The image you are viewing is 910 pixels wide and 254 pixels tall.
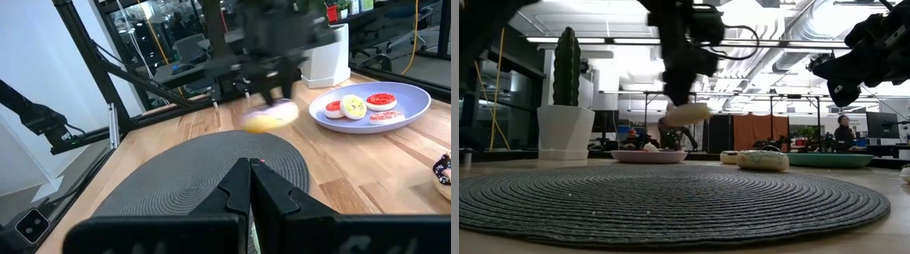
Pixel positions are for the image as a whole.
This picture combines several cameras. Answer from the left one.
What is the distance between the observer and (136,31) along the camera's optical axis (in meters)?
3.317

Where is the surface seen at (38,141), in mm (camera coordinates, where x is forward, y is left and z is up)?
(2528, 2129, -150)

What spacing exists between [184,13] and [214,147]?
3345 mm

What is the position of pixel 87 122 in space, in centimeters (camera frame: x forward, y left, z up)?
(292.4, 182.0, 7.2)

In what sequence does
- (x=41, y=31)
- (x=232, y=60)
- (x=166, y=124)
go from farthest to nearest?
(x=41, y=31), (x=166, y=124), (x=232, y=60)

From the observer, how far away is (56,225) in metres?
0.412

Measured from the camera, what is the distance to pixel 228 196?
2.64 inches

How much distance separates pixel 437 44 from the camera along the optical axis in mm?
2838

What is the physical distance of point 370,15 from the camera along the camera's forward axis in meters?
2.168

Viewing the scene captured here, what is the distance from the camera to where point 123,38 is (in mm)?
3331

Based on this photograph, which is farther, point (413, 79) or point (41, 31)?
point (41, 31)

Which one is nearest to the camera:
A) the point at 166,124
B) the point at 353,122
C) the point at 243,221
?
the point at 243,221

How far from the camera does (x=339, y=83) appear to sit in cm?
61.6

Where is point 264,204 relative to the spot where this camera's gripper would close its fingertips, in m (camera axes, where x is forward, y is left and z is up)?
(-0.034, -0.001, -0.007)

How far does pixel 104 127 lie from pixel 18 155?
8.022ft

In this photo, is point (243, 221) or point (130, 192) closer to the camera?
point (243, 221)

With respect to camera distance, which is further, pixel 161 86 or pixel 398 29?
pixel 398 29

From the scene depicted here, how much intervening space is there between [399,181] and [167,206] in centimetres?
32.4

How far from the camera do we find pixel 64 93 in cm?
271.2

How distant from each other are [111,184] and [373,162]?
48.7cm

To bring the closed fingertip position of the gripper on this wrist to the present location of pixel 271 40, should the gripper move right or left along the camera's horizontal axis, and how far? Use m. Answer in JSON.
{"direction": "right", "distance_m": 0.039}

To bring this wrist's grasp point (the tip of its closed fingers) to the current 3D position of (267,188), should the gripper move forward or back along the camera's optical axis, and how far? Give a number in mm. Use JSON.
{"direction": "back", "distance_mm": 36}

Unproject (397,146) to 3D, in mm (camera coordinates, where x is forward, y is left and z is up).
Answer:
(336, -247, -27)

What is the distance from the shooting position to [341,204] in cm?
27.5

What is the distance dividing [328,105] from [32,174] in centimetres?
321.6

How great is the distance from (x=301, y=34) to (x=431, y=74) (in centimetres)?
293.3

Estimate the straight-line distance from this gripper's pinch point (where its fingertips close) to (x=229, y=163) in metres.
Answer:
0.313
